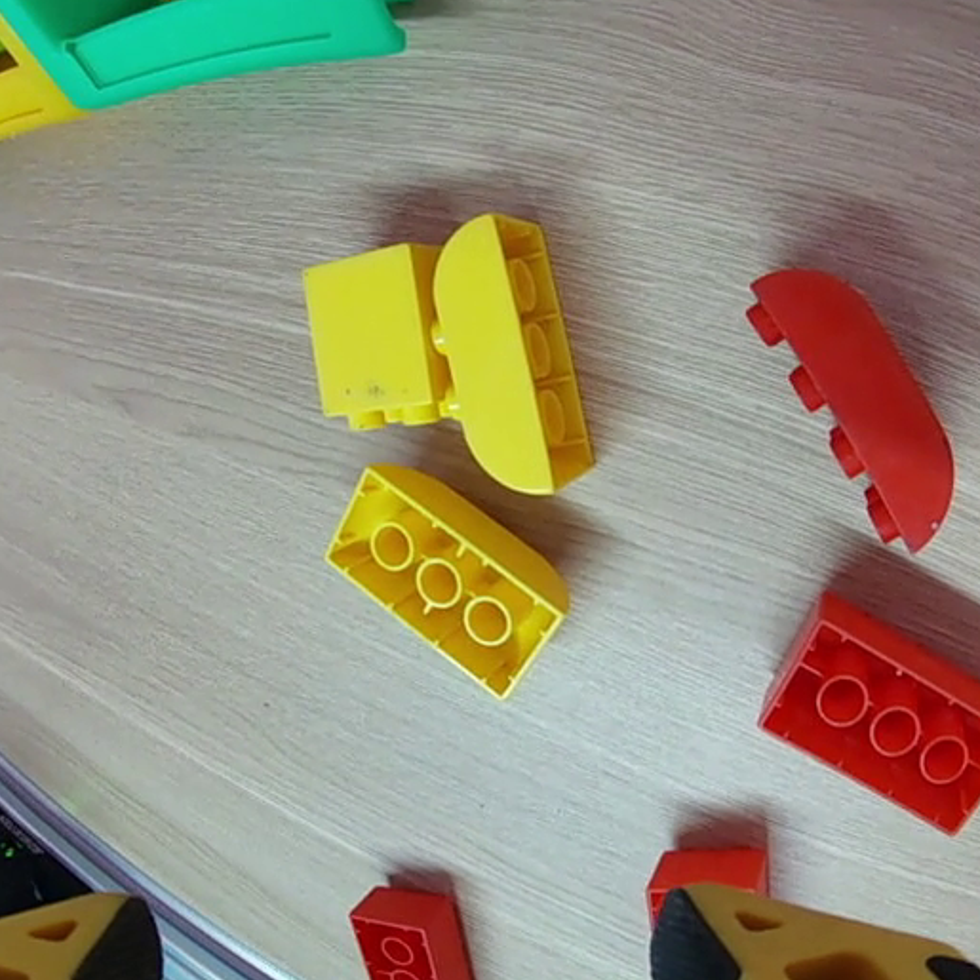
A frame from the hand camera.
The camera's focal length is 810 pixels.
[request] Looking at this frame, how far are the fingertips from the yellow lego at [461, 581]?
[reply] About 121 mm straight-line.
